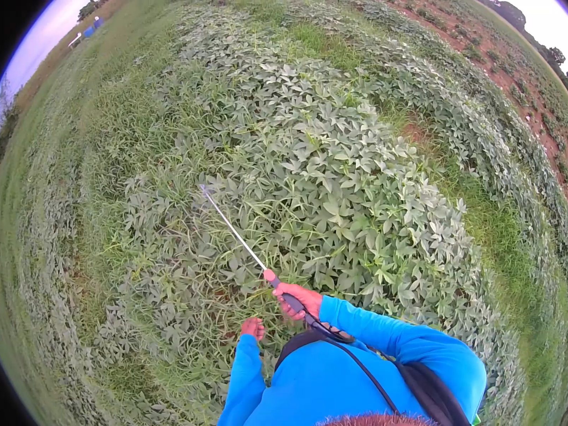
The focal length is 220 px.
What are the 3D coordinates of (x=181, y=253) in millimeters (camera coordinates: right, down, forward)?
(-587, 223, 1122)

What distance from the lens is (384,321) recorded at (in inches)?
15.45

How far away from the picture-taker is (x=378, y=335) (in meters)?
0.378

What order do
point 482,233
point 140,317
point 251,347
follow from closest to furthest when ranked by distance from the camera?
point 251,347, point 140,317, point 482,233

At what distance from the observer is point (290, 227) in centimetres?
114.9

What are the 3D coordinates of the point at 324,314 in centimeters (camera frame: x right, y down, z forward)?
(8.7, 22.5, 43.8)

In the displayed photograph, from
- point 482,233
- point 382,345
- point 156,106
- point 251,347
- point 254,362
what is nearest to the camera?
point 382,345

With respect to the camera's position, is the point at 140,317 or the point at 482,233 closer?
the point at 140,317

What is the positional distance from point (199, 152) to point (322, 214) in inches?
35.89

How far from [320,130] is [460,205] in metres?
1.174

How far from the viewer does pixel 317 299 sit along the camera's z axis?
0.447m

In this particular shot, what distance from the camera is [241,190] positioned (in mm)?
1306

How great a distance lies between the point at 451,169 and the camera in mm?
1379

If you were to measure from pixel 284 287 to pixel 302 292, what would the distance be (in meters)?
0.041

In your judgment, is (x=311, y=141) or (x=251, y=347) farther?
(x=311, y=141)

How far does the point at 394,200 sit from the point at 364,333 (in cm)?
96.0

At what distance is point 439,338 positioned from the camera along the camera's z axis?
23.3cm

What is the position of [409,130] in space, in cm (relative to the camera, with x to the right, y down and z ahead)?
(106.1, -72.9, 156.0)

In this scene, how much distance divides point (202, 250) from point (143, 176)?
0.725m

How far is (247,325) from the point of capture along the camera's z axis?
675 millimetres

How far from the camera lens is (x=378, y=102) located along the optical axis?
1604mm

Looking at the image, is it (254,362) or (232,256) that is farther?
(232,256)

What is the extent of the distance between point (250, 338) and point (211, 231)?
2.291 feet
